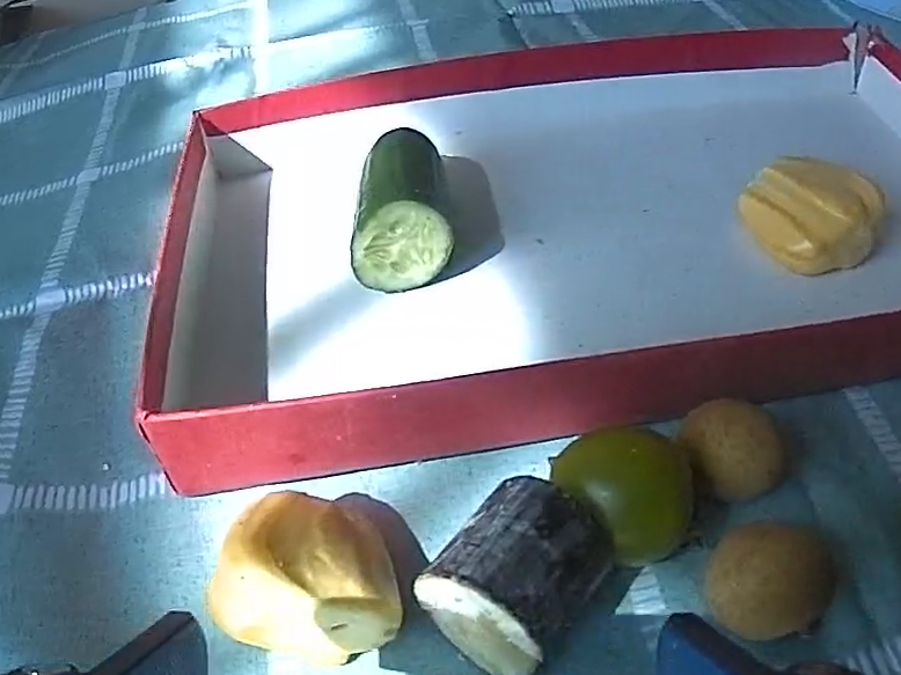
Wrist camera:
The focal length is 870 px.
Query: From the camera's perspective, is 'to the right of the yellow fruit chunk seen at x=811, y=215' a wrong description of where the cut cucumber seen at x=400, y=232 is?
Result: yes
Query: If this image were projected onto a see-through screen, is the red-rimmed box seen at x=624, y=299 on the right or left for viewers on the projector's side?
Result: right
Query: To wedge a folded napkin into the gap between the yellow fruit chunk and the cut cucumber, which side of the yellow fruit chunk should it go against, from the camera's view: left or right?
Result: left
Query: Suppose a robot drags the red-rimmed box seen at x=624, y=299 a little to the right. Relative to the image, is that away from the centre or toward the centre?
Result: away from the centre
